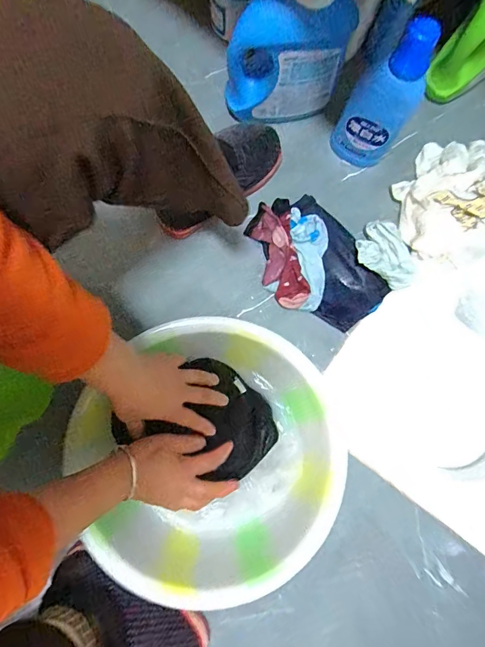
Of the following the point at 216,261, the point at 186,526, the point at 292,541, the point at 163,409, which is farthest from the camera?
the point at 216,261

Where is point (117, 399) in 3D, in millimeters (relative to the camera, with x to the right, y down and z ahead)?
(-134, 82, 442)

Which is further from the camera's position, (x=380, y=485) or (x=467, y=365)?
(x=467, y=365)

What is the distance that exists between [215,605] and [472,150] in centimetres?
77.7

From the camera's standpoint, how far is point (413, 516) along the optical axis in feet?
2.11

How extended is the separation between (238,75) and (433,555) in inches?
31.05

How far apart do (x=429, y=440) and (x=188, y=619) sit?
474mm

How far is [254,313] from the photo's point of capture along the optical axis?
682mm

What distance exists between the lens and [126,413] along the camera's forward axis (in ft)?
1.47

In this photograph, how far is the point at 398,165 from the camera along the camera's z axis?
70.8cm

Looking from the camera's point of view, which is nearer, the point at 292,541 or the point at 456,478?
the point at 292,541

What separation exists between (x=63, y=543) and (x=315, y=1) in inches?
25.88

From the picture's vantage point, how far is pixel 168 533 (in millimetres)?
579

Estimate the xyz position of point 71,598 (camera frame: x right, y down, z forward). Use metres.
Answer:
(-0.223, 0.358, 0.538)

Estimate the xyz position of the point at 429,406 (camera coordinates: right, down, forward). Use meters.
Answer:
(0.347, 0.154, 0.767)

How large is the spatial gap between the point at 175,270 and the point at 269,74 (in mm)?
319

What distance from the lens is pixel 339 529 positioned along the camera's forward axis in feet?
2.10

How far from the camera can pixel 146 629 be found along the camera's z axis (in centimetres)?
53.2

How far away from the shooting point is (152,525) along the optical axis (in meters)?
0.58

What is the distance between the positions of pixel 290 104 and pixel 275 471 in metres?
0.57

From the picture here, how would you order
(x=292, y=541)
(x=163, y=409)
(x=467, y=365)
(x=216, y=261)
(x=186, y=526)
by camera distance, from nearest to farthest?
(x=163, y=409)
(x=292, y=541)
(x=186, y=526)
(x=216, y=261)
(x=467, y=365)

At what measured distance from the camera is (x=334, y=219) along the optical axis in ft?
2.21

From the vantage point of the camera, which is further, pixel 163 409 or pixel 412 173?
pixel 412 173
